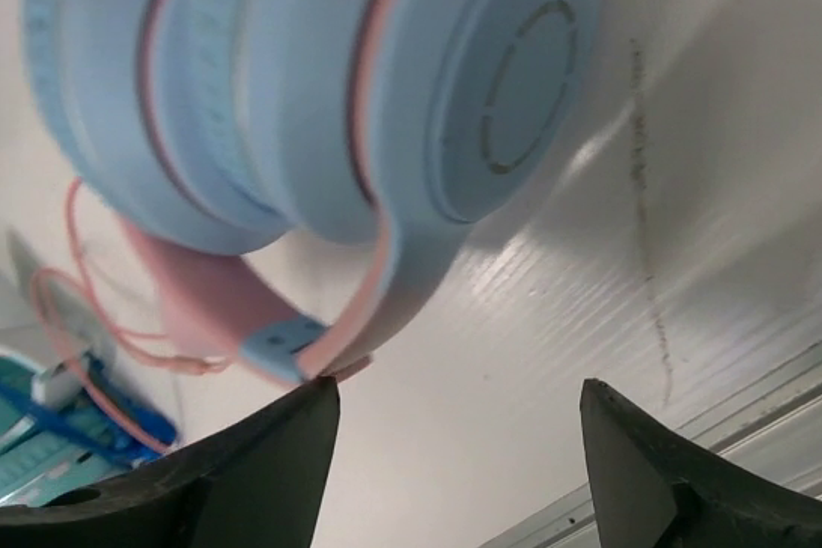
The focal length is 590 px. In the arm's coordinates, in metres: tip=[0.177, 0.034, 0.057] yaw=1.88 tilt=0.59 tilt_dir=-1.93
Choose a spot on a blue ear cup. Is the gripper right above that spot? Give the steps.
Blue ear cup: pixel (86, 5)
Where the gripper would land: (532, 310)
Gap right in the picture ~ -0.051 m
Gap up in the picture ~ 0.088 m
Picture right, in the arm's axes = (cos(yaw), sin(yaw)) = (cos(1.88), sin(1.88)) = (-0.304, 0.953)
Picture up, in the arm's axes = (-sin(yaw), cos(yaw)) = (-0.953, -0.304)
Move = gap right * picture right + gap up * picture up = -0.051 * (-0.304, 0.953) + 0.088 * (-0.953, -0.304) = (-0.068, -0.075) m
Goal = tip + move = (0.177, 0.034) + (-0.068, -0.075) = (0.109, -0.041) m
Distance to move = sqrt((-0.068)**2 + (-0.075)**2) = 0.101 m
Lined up (within 0.02 m)? 0.101 >= 0.02, so no
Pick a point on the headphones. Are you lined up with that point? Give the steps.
Headphones: pixel (241, 101)
Where the gripper would land: (532, 310)
Gap right in the picture ~ -0.020 m
Gap up in the picture ~ 0.073 m
Picture right, in the arm's axes = (cos(yaw), sin(yaw)) = (cos(1.88), sin(1.88)) = (-0.304, 0.953)
Picture up, in the arm's axes = (-sin(yaw), cos(yaw)) = (-0.953, -0.304)
Move = gap right * picture right + gap up * picture up = -0.020 * (-0.304, 0.953) + 0.073 * (-0.953, -0.304) = (-0.063, -0.041) m
Goal = tip + move = (0.177, 0.034) + (-0.063, -0.041) = (0.114, -0.007) m
Distance to move = sqrt((-0.063)**2 + (-0.041)**2) = 0.075 m
Lined up (within 0.02 m)? 0.075 >= 0.02, so no
